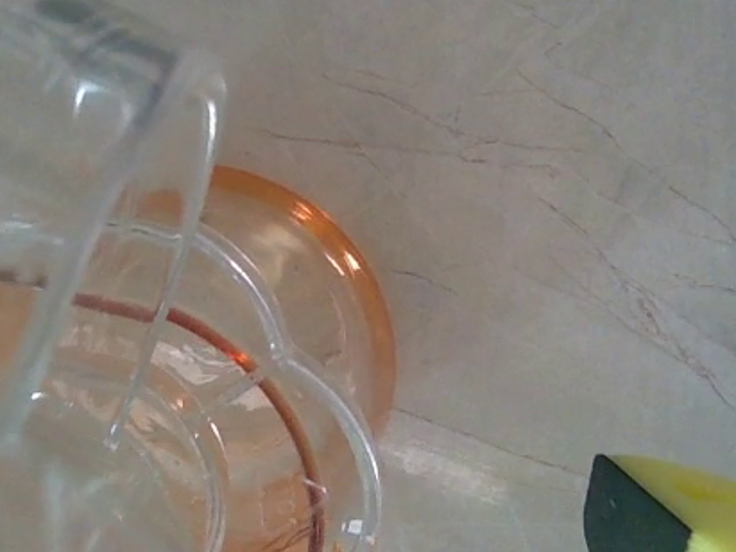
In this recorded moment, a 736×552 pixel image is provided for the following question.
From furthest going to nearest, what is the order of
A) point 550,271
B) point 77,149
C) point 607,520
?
point 550,271 > point 77,149 > point 607,520

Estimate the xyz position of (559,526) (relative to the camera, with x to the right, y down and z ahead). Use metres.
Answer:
(0.054, 0.071, 0.211)

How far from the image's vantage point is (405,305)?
0.645 ft

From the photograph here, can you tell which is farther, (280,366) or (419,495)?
(419,495)

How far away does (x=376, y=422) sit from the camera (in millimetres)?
203

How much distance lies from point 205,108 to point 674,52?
12.3 centimetres

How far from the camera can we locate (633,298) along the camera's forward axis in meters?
0.197

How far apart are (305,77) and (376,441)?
0.103 metres

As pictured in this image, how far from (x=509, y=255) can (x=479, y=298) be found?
0.047 ft

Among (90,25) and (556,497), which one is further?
(556,497)

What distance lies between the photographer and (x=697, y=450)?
206 millimetres

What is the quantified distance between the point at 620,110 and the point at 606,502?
0.403 feet

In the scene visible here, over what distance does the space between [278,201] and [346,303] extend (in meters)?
0.034

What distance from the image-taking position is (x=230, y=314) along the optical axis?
0.576ft

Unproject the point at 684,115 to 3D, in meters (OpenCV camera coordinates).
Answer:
(0.082, -0.042, 0.186)

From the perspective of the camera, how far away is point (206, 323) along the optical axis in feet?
0.558

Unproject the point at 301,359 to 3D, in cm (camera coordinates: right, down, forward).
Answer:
(-1.8, 2.2, 19.3)

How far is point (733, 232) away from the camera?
7.60 inches

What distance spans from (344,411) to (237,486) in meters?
0.038

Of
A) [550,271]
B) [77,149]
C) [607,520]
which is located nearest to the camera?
[607,520]

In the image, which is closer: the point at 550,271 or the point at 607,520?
the point at 607,520

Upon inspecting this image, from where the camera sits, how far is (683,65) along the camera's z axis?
7.23 inches

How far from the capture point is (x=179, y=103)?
0.593 ft
